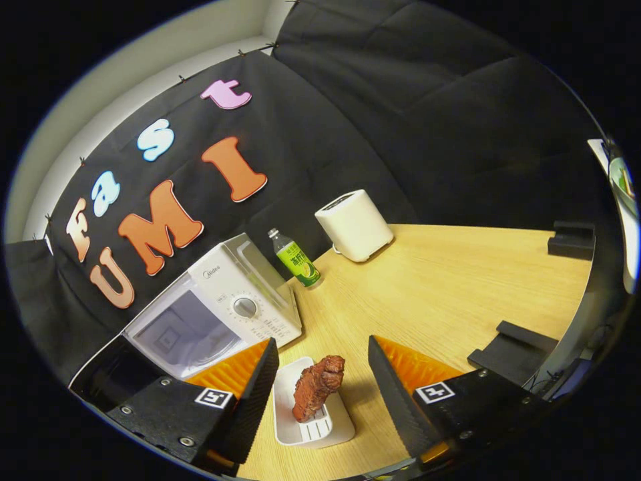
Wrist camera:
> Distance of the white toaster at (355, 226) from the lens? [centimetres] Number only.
47.4
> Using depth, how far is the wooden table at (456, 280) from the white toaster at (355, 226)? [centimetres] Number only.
26.2
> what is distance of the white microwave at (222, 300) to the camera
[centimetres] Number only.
32.5
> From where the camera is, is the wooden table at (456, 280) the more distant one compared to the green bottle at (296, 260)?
nope
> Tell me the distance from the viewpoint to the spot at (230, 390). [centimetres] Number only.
6.7
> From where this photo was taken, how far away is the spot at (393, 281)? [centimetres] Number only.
37.4
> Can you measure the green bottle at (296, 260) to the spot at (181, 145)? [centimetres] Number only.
75.3
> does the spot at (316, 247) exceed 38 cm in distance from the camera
yep
